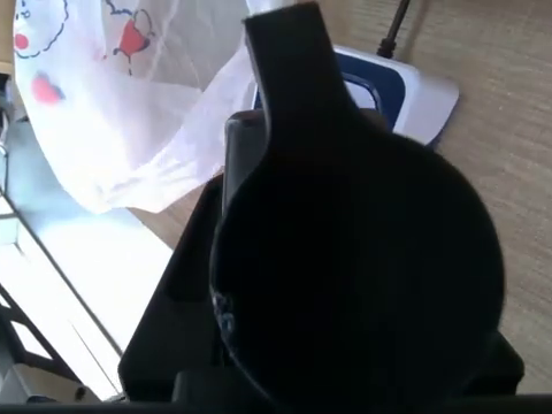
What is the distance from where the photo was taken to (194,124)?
0.810 feet

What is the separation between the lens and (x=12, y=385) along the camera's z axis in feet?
1.310

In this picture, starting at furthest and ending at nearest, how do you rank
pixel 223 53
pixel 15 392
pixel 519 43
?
1. pixel 15 392
2. pixel 223 53
3. pixel 519 43

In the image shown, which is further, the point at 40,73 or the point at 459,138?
the point at 40,73

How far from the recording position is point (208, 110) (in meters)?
0.245

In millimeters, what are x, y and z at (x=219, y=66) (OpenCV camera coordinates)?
(-48, -118, 309)

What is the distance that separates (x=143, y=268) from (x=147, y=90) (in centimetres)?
155.2

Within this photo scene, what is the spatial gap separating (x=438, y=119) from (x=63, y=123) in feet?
1.003

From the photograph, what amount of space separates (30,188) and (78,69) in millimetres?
2694

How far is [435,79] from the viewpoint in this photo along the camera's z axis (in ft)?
0.590

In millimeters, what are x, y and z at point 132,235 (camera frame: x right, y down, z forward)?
(-703, 136, 1803)

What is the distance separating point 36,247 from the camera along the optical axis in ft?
7.904

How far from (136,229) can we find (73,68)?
1.557 m

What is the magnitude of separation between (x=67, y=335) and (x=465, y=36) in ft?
7.947

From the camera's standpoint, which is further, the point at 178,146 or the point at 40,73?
the point at 40,73

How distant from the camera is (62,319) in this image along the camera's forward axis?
7.045 feet

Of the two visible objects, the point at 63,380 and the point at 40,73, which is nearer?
the point at 40,73

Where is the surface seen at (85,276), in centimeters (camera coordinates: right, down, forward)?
(-110.2, 40.1, 211.0)

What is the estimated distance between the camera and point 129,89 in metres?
0.361

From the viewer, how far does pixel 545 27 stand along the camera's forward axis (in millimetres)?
186

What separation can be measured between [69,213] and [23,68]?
7.109 feet

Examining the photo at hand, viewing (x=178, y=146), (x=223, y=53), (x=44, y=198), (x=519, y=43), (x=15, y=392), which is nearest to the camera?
(x=519, y=43)

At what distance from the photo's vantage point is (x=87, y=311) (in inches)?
83.28
